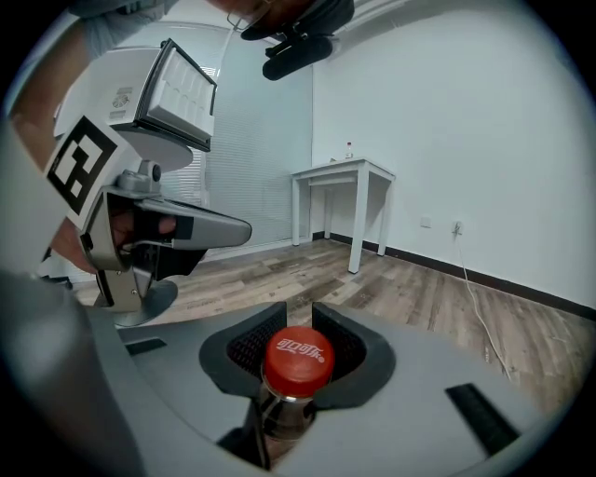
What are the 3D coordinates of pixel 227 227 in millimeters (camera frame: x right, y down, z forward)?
(-65, -4, 117)

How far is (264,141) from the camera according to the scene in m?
1.13

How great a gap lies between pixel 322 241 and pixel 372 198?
742 mm

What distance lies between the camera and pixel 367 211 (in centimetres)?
133.7

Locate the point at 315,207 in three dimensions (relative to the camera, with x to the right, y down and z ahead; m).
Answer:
(0.170, -0.296, 1.641)

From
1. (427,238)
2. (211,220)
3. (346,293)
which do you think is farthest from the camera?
(427,238)

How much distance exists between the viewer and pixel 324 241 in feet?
5.54

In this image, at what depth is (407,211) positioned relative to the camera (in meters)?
1.04

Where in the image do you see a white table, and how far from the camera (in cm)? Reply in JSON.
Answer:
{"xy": [341, 171], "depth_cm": 90.0}

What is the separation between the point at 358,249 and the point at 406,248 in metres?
0.60

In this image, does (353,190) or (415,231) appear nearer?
(415,231)

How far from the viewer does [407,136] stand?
35.15 inches

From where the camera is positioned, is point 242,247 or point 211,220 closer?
point 211,220

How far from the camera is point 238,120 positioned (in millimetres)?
948

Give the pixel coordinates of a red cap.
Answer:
[299, 355]

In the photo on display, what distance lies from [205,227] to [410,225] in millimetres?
1381

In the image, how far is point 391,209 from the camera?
114.2cm

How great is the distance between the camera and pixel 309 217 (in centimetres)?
162.5

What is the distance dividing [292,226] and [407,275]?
1.12 m
